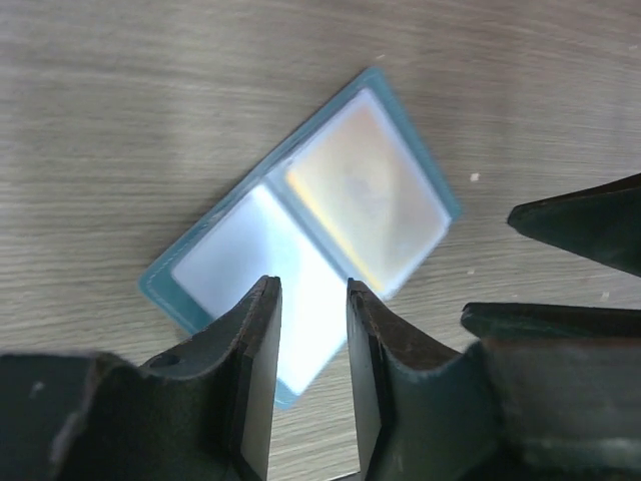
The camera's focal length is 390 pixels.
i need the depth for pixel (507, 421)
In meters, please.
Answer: Approximately 0.032 meters.
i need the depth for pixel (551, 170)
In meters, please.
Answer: Approximately 0.275 meters.
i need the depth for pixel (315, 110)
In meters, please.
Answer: Approximately 0.197 meters.
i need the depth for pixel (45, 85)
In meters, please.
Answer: Approximately 0.151 meters.
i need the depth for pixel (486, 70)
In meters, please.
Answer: Approximately 0.236 meters.
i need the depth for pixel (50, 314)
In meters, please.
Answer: Approximately 0.165 meters.
